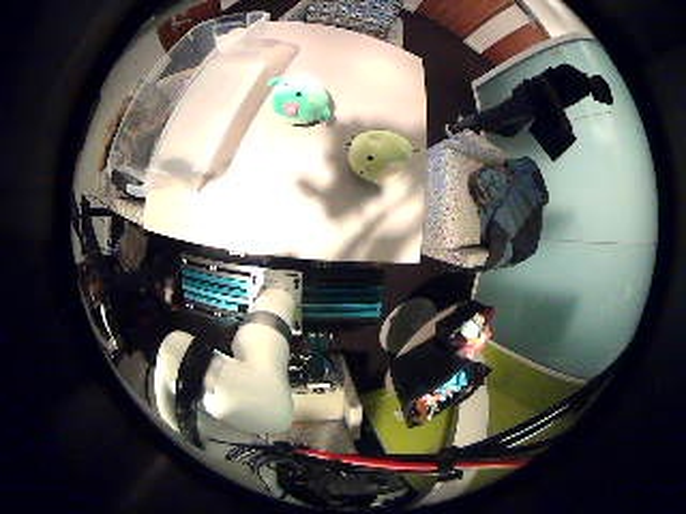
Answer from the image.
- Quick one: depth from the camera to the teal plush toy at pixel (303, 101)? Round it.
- Around 10in.
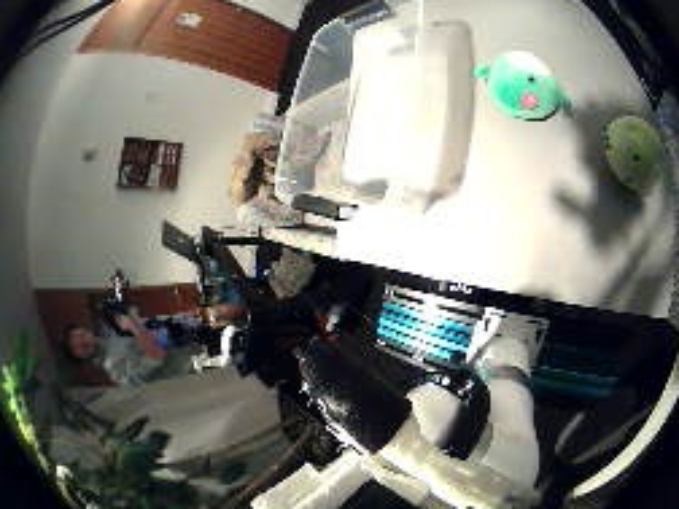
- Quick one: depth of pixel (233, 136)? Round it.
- Around 82in.
